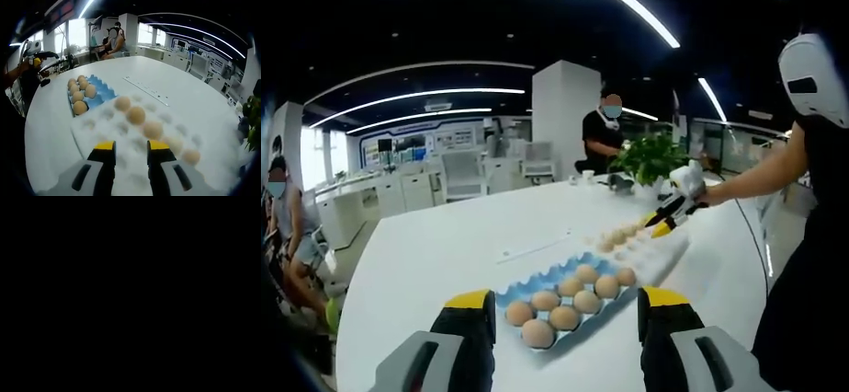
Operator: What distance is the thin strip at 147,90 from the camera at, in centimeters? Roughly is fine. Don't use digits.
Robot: thirty-five centimetres
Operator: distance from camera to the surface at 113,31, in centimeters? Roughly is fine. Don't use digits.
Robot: one hundred sixty-four centimetres
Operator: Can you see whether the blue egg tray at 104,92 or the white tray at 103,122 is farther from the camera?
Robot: the blue egg tray
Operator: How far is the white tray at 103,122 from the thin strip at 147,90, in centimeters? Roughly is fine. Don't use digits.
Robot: twenty-three centimetres
